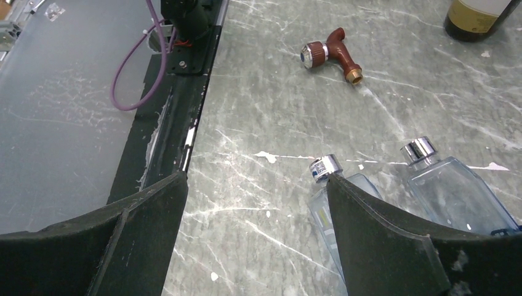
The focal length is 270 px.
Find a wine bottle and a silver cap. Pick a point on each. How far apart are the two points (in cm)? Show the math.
Wine bottle: at (475, 18), depth: about 36.7 cm
Silver cap: at (419, 149), depth: about 29.6 cm
Gap across the image: about 21.8 cm
Depth gap = 36.7 - 29.6 = 7.1 cm
Straight-line distance = sqrt(gap across the image^2 + depth gap^2) = sqrt(21.8^2 + 7.1^2) = 22.9 cm
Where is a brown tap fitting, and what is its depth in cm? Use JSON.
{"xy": [317, 50], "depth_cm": 41.1}
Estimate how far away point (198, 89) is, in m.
0.47
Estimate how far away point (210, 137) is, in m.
0.43
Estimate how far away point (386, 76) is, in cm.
41.2
